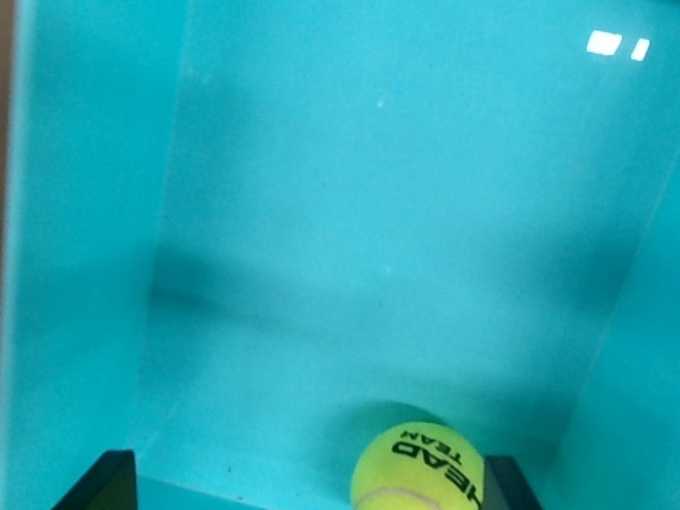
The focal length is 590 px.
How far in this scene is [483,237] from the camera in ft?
0.867

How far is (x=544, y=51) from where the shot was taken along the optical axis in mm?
239

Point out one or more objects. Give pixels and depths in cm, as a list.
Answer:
- blue bin (90, 190): 22.0 cm
- yellow-green tennis ball (417, 498): 24.1 cm

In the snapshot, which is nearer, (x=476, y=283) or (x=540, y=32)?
(x=540, y=32)

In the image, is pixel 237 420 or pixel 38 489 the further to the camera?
pixel 237 420

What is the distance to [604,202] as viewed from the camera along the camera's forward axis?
0.254 meters

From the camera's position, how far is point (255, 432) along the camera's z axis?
30.6 centimetres

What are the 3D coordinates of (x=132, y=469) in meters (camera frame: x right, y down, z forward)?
(-0.053, 0.055, 0.151)

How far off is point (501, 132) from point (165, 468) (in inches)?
9.52

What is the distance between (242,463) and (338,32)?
8.62 inches

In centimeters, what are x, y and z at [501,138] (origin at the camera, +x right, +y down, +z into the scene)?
(6.9, -5.0, 25.1)

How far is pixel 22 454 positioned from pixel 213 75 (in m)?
0.169

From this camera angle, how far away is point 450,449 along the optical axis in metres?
0.254

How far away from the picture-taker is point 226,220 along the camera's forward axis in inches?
10.77

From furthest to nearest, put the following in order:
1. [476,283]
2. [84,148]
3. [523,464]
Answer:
[523,464]
[476,283]
[84,148]

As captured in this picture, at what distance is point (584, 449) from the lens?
0.263m

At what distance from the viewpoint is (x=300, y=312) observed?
284 millimetres

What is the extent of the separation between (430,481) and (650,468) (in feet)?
0.273
